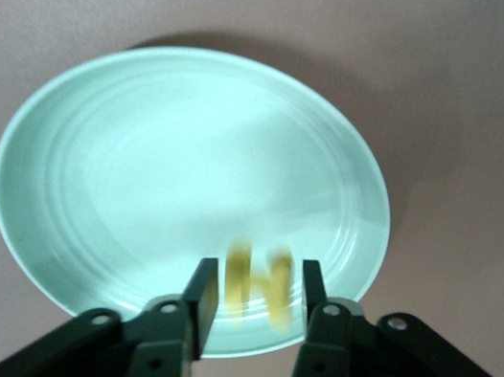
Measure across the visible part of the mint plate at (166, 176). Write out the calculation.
Actual size ~ 19.1 cm
Opposite edges: (2, 137), (382, 258)
Size in the image = sqrt((382 - 2)**2 + (258 - 137)**2) = 399 px
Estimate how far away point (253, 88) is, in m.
0.17
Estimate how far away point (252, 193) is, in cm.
20.6
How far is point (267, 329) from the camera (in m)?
0.24
